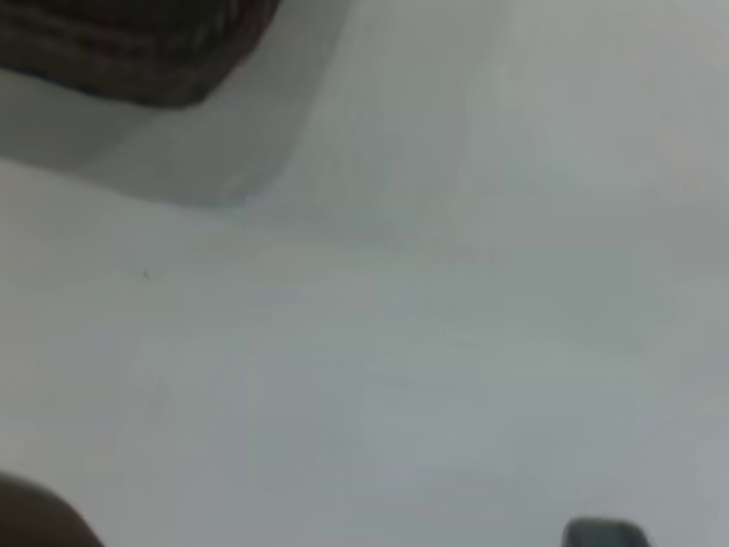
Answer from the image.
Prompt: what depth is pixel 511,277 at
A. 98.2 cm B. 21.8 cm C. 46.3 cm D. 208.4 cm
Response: C.

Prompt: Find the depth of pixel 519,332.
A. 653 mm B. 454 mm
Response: B.

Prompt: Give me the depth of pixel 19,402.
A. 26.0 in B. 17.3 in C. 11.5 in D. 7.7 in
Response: B.

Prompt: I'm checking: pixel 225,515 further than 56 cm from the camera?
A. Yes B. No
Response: B.

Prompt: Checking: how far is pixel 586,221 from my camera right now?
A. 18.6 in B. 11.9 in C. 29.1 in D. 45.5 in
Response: A.

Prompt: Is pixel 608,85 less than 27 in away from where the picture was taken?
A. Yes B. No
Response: A.

